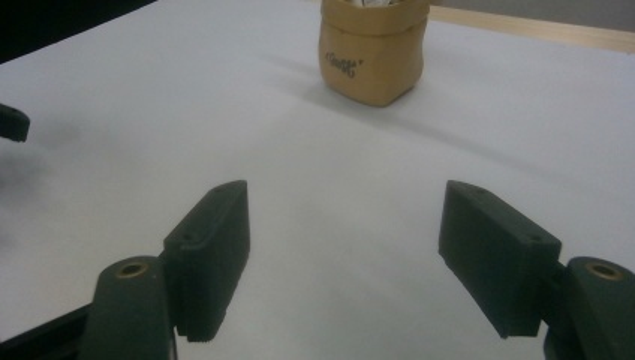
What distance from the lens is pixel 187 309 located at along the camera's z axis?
69 mm

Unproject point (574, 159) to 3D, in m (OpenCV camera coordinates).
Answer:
(0.162, -0.013, 0.203)

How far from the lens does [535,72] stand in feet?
0.90

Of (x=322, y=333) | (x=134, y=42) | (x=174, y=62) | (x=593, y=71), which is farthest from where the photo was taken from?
(x=134, y=42)

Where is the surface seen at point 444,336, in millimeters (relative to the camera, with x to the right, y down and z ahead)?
(55, 68, 141)

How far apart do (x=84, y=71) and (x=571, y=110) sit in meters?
0.47

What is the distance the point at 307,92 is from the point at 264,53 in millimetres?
99

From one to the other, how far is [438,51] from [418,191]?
0.599 ft

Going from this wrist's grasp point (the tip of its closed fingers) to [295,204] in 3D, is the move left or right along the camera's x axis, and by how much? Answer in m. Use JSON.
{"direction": "left", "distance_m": 0.022}

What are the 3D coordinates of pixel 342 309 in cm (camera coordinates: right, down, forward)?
(1.2, 6.1, 15.4)

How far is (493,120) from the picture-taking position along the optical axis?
23.7 centimetres

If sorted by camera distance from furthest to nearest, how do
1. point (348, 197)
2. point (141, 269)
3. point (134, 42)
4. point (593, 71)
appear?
point (134, 42), point (593, 71), point (348, 197), point (141, 269)

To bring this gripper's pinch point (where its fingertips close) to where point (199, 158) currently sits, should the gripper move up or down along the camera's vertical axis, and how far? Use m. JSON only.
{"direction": "up", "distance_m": 0.023}

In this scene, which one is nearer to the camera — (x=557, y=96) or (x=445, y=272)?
(x=445, y=272)

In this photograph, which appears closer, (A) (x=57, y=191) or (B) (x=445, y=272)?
(B) (x=445, y=272)

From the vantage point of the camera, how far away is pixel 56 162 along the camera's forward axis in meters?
0.26

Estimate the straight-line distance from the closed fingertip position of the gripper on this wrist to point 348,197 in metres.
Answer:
0.09

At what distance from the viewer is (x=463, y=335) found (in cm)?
14.1

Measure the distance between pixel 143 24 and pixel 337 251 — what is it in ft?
1.48

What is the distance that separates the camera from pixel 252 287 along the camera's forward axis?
0.17 m

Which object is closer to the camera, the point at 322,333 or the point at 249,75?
the point at 322,333

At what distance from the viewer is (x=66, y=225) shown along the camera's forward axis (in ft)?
0.68

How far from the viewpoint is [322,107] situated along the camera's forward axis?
10.60 inches

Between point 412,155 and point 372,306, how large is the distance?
0.11 m

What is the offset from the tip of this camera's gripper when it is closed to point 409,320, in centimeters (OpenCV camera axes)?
(3.3, 5.7, 3.5)

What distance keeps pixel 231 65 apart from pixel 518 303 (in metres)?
0.33

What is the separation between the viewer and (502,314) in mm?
73
